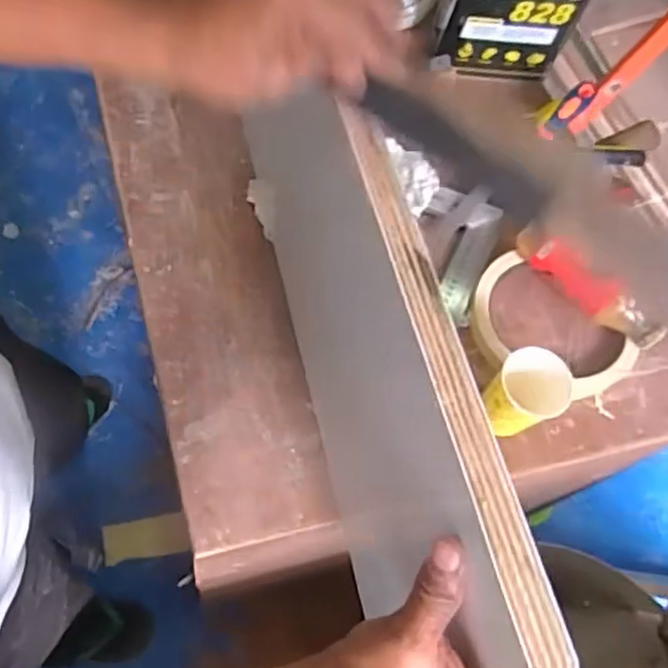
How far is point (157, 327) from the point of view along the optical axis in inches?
28.09

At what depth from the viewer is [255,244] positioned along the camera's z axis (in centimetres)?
78.1

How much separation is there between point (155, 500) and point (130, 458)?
0.369ft

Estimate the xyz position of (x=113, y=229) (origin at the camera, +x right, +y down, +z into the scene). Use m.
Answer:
(-0.574, -0.268, 1.616)

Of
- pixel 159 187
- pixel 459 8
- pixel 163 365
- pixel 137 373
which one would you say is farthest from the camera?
pixel 137 373

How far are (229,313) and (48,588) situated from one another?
1.125 feet

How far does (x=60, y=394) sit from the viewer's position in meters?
0.828

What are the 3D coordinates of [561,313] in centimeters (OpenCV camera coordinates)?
(25.4, -2.1, 79.7)

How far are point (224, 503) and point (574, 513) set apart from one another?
3.794 feet

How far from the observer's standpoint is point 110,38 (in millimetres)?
349

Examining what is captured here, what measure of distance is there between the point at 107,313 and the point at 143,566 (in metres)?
0.602

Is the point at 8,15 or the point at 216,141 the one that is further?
the point at 216,141

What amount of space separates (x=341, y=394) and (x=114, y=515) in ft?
2.608

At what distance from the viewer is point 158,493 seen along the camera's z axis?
135.5 cm

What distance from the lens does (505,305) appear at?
83.0 cm

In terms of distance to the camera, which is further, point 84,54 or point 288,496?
point 288,496

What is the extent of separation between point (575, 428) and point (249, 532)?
36.6cm

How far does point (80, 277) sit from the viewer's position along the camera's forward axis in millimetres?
1568

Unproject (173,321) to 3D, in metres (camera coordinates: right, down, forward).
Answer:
(-0.184, -0.013, 0.713)

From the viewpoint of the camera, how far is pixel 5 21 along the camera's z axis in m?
0.338

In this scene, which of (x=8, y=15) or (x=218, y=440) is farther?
(x=218, y=440)

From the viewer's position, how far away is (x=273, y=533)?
63.3 cm

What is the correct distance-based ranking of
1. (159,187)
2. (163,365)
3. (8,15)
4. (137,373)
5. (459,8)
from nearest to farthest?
(8,15)
(163,365)
(159,187)
(459,8)
(137,373)
